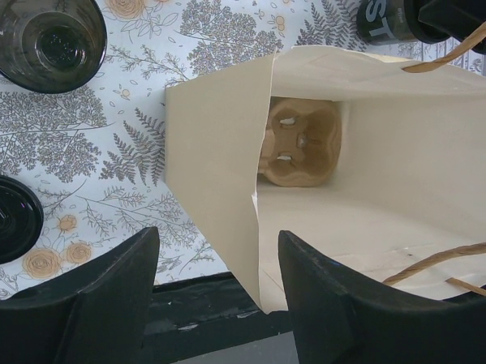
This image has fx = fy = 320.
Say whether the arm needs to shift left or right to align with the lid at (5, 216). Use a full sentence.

In this image, the lid at (5, 216) sits on the gripper's left.

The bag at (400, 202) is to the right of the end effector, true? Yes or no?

Yes.

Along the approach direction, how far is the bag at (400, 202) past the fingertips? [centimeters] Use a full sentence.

Looking down the gripper's axis, the fingertips are behind the bag at (400, 202) by 12.1 centimeters.

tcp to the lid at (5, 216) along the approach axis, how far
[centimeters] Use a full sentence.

The approach-axis offset between the TCP and the lid at (5, 216) is 10.7 centimeters.

